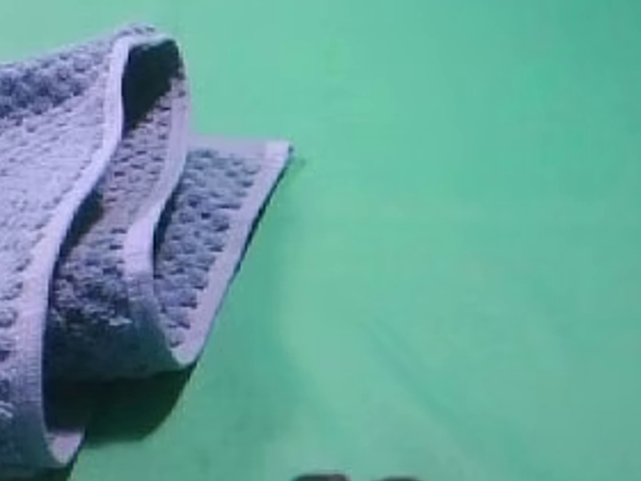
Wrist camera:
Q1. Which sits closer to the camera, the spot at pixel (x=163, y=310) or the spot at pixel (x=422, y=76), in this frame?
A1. the spot at pixel (x=163, y=310)

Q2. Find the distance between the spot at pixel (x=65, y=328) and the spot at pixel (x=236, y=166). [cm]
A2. about 14.5 centimetres

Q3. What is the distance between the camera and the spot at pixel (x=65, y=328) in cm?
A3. about 34.8 centimetres

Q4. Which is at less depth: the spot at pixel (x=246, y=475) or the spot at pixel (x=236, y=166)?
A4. the spot at pixel (x=246, y=475)

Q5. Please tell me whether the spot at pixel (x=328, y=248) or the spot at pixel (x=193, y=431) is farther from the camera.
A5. the spot at pixel (x=328, y=248)

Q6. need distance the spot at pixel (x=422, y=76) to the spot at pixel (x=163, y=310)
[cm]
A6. about 20.2 centimetres

